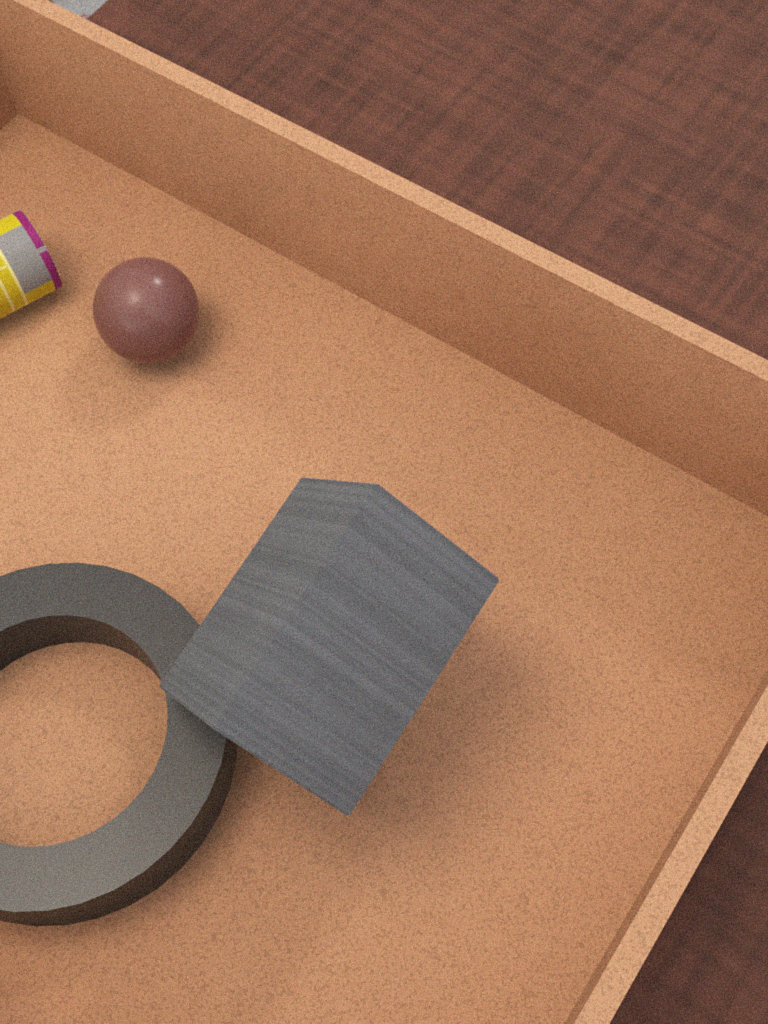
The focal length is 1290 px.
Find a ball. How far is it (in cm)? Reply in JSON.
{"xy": [146, 310], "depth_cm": 46.8}
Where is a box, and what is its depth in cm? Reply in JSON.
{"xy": [331, 636], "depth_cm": 35.6}
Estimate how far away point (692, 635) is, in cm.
44.2
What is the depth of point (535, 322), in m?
0.454
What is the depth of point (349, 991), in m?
0.392
